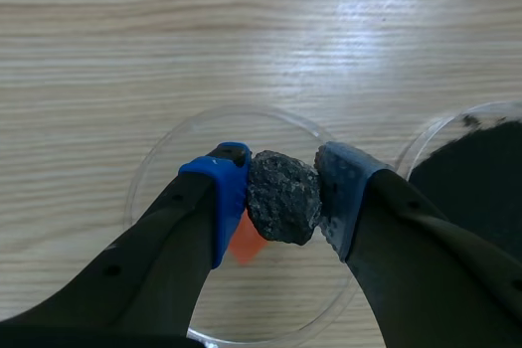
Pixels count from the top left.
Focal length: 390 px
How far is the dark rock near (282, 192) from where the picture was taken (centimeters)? Estimated at 13.0 cm.
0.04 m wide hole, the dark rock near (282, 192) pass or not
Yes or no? yes
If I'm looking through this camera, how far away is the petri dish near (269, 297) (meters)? About 0.152 m.
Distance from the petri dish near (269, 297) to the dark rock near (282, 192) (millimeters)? It comes to 49 mm.
